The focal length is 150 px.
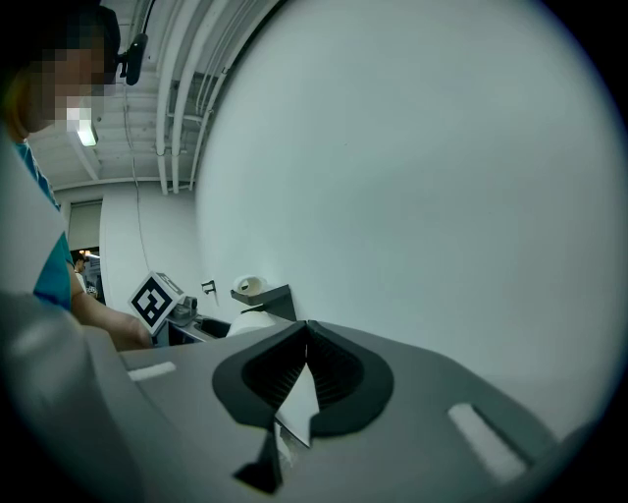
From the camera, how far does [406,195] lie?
5.80 inches

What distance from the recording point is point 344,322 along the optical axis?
22.8 cm

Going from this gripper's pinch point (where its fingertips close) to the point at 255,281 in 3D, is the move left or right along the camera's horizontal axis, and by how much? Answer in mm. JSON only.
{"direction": "left", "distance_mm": 126}

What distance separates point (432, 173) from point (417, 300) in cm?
14.6

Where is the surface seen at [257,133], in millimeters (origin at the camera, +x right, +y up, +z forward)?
(-169, 355, 374)

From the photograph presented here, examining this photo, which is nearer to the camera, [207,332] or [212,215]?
[207,332]

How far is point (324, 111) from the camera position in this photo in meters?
0.206

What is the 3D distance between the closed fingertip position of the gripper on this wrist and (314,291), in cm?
16.7

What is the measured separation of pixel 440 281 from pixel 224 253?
2.770 feet

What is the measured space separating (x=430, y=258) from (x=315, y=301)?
20.4 cm

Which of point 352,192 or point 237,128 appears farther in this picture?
point 237,128

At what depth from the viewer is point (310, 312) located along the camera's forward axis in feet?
0.937

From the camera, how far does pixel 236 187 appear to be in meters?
0.503

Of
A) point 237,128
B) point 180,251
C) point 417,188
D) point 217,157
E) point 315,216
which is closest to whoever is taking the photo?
point 417,188

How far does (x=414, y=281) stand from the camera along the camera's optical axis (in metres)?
0.151

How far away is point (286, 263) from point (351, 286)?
0.163 m

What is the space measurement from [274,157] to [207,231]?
1086mm

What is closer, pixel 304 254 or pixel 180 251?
pixel 304 254

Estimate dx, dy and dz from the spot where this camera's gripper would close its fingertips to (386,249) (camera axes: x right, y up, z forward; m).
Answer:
(0.099, 0.052, 0.066)

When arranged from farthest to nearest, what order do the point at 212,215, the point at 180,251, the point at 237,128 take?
the point at 180,251 > the point at 212,215 > the point at 237,128

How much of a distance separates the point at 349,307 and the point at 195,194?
2.529 m

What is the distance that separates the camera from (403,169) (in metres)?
0.144

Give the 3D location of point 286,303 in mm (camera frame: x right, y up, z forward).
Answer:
(-63, -132, 339)

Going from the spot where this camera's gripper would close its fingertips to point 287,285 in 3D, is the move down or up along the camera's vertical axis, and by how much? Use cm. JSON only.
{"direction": "down", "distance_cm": 3.1}

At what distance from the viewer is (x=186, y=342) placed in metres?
0.141

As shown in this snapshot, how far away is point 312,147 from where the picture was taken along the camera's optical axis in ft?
0.769

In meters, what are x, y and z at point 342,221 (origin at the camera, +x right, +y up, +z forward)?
(0.045, 0.039, 0.212)
